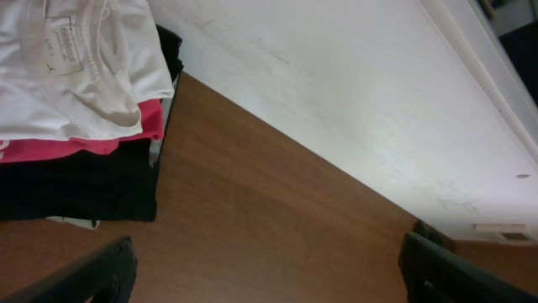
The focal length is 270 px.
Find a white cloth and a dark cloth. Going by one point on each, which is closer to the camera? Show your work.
White cloth: pixel (82, 64), depth ≈ 28.5 cm
Dark cloth: pixel (87, 185), depth ≈ 33.8 cm
Depths: 28.5 < 33.8
Answer: white cloth
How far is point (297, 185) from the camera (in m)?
0.622
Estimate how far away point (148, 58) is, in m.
0.329
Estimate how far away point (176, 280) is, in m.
0.424
